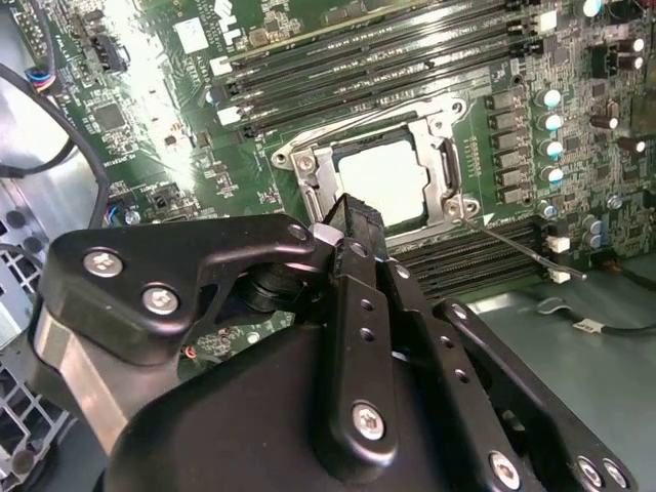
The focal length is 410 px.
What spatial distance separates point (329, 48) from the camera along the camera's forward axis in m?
0.193

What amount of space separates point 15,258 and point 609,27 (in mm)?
338

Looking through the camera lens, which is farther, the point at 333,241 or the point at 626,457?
the point at 626,457

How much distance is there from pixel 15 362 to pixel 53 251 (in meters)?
0.192

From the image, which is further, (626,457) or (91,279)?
(626,457)

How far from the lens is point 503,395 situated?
0.104 metres

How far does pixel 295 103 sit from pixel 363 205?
72 mm

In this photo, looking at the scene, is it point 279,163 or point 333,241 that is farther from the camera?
point 279,163

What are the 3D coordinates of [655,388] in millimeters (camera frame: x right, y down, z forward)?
(144, 64, 176)

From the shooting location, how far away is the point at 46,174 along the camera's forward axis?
0.226 meters

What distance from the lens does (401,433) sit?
74 millimetres

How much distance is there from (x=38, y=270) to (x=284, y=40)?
0.196 m

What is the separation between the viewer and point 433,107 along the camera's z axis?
0.207 m

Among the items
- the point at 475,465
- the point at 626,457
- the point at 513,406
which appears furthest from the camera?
the point at 626,457

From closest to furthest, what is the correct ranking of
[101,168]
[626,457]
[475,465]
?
[475,465] → [626,457] → [101,168]

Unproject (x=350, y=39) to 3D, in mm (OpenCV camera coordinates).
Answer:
(11, -97, 192)

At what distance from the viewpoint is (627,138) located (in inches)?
8.53

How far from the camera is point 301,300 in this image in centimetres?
11.7

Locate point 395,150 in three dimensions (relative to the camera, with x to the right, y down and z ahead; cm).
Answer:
(3.5, -4.8, 20.8)

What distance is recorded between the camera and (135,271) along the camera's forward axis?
75mm

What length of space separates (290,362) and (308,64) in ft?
0.523

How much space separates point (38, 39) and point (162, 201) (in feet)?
0.300

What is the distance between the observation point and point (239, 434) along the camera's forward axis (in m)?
0.061
